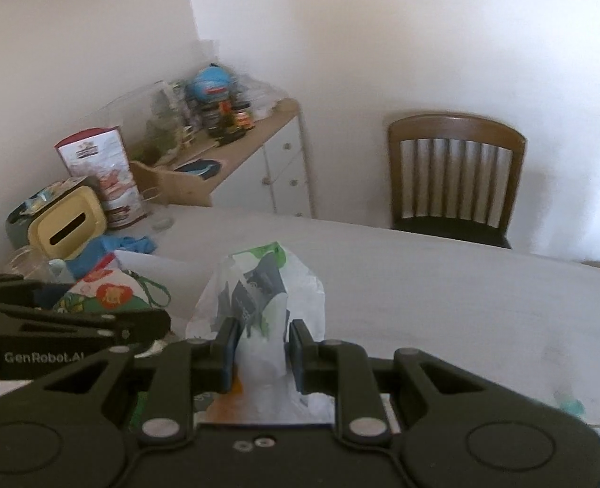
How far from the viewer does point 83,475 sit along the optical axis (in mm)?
37

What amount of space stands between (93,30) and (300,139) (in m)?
0.76

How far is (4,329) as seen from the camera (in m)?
0.10

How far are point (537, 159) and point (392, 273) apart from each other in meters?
0.86

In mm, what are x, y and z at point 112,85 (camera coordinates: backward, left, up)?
(-801, 508, 445)

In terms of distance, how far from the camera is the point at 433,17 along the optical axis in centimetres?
81.9

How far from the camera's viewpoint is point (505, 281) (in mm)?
446

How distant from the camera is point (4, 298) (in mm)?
162

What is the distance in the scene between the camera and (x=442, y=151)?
1.01m

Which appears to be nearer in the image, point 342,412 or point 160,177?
point 342,412

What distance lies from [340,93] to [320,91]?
6.9cm

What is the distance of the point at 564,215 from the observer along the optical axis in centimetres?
100.4

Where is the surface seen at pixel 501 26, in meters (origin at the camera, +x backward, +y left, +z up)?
(-0.752, -0.606, 0.625)

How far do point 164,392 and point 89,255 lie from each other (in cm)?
61.6

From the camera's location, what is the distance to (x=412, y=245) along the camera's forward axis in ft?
1.76

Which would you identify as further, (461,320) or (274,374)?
(461,320)

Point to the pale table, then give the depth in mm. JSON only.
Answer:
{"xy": [462, 301], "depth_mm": 432}

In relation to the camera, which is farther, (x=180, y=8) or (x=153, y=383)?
(x=180, y=8)

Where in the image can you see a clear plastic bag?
(263,301)
